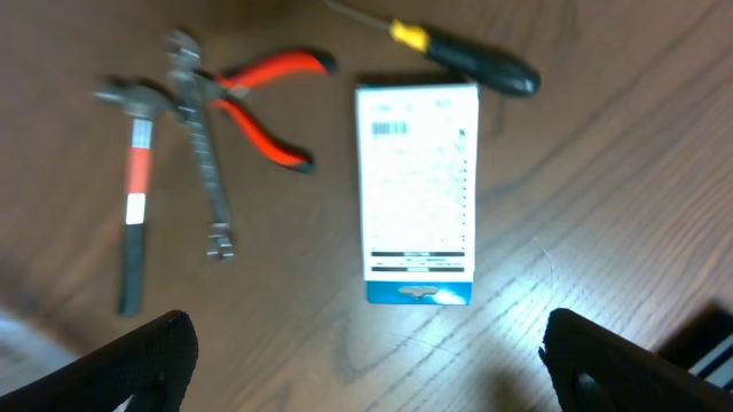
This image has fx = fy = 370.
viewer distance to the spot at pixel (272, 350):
0.303 m
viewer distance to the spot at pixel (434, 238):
0.251 m
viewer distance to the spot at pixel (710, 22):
0.230 m
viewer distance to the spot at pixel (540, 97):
0.247 m
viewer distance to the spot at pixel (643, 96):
0.242 m
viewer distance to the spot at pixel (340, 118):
0.260 m
